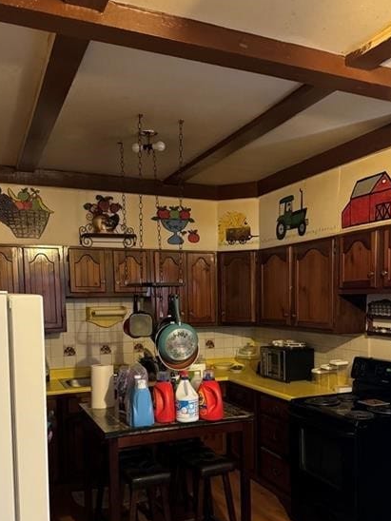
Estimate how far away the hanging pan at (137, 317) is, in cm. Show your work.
Edge pixels: (136, 293), (136, 339)
True size ≈ 29.7 cm
Size in pixels = 339 - 293 = 46 px
Focal length ≈ 510 px
Depth = focal length · true size / size in pixels = 510 · 29.7 / 46 = 329.3 cm
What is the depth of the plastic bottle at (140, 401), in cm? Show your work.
Edge pixels: (142, 375), (142, 428)
True size ≈ 27.7 cm
Size in pixels = 428 - 375 = 53 px
Depth = focal length · true size / size in pixels = 510 · 27.7 / 53 = 266.5 cm
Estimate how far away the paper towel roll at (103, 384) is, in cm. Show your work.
Edge pixels: (101, 364), (102, 409)
True size ≈ 27.8 cm
Size in pixels = √((102 - 101)² + (409 - 364)²) = 45 px
Depth = focal length · true size / size in pixels = 510 · 27.8 / 45 = 315.1 cm
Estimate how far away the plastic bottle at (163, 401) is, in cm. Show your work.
Edge pixels: (161, 372), (164, 424)
True size ≈ 28.7 cm
Size in pixels = √((164 - 161)² + (424 - 372)²) = 52 px
Depth = focal length · true size / size in pixels = 510 · 28.7 / 52 = 281.5 cm
